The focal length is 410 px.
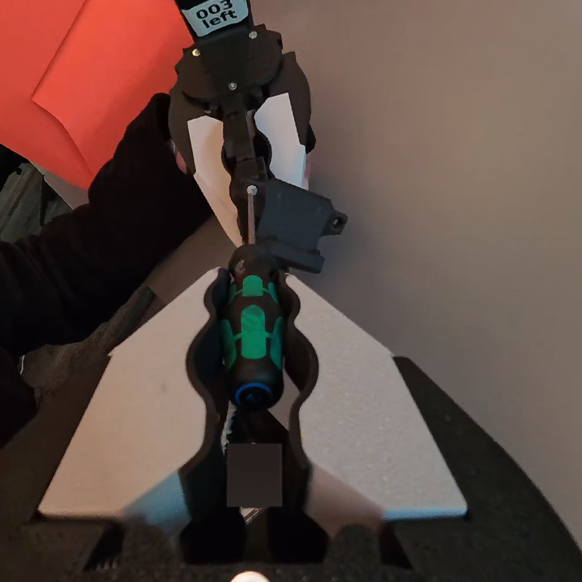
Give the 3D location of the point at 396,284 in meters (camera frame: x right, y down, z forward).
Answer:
(0.070, -0.002, 0.290)

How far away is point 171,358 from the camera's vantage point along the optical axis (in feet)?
0.298

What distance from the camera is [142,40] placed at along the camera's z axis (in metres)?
0.529

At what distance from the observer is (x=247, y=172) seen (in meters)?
0.230

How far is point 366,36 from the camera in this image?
1.344ft

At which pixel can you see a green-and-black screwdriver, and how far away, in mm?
(253, 338), 107 mm

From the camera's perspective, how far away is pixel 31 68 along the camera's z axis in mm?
477

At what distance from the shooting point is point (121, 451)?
68 mm

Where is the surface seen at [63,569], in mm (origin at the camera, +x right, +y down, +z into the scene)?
(-31, 38, 51)

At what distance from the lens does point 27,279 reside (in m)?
0.426

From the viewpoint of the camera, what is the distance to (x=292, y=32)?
0.488m
